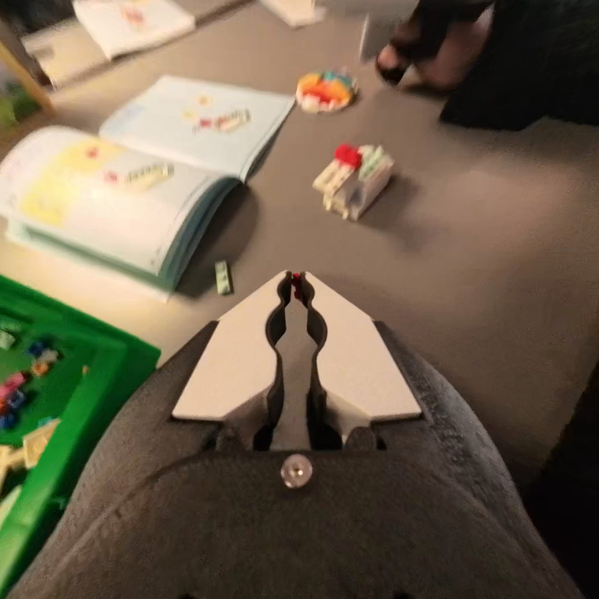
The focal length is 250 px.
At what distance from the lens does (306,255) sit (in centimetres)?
18.9

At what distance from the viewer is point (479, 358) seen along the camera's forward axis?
0.150 metres

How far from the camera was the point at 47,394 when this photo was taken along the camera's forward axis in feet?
0.513

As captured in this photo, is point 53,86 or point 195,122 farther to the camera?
point 53,86

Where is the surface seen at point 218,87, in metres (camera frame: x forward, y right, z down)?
(0.286, -0.093, -0.241)

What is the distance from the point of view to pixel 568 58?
7.59 inches

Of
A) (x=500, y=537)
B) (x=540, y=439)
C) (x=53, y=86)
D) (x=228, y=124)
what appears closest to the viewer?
(x=500, y=537)

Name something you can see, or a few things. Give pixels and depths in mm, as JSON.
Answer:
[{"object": "green bin", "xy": [65, 389], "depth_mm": 157}, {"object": "round colourful build", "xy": [325, 92], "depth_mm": 254}, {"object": "open instruction booklet", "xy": [146, 181], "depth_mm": 186}, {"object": "light green plate", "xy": [223, 277], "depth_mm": 180}, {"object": "grey table", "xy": [421, 291], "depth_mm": 170}]

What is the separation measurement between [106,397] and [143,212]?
12.6cm

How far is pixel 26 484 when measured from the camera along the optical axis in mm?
94

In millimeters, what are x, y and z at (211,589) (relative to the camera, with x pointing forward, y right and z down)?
(37, -13, 43)

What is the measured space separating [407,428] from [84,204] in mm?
242

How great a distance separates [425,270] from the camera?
17.6 centimetres

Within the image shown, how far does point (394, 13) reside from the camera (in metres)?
0.158

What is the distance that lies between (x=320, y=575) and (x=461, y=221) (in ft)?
0.716

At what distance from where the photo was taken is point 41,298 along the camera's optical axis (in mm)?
85

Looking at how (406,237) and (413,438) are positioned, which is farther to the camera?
(406,237)

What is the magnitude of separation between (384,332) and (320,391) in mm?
34
